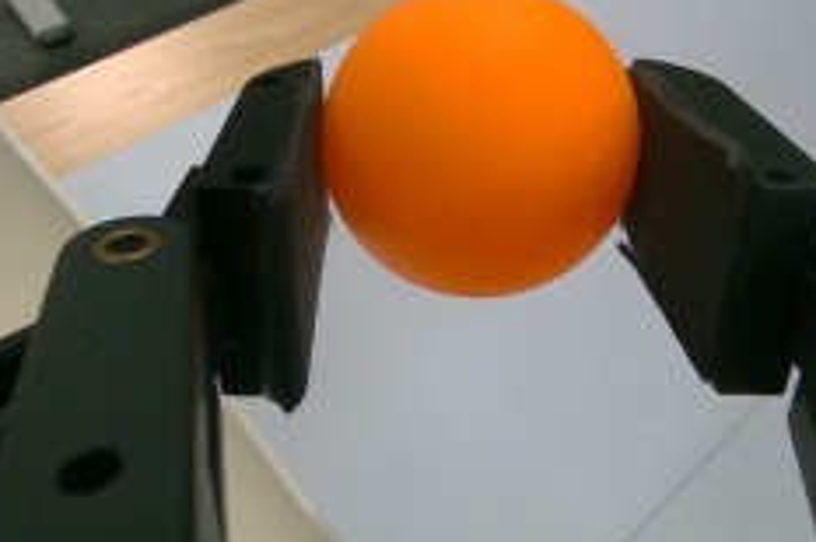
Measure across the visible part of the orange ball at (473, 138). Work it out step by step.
Real size ≈ 4.2 cm
Endpoints: (323, 138), (639, 138)
Size in pixels = 639 − 323 = 316 px
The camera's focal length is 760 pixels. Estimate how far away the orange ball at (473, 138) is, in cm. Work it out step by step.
Distance = focal length × real size / size in pixels = 760 × 4.2 / 316 = 10.1 cm
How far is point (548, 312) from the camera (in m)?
0.34
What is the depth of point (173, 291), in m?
0.07
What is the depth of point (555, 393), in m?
0.32
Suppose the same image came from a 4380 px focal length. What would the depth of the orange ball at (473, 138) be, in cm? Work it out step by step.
Distance = focal length × real size / size in pixels = 4380 × 4.2 / 316 = 58.2 cm
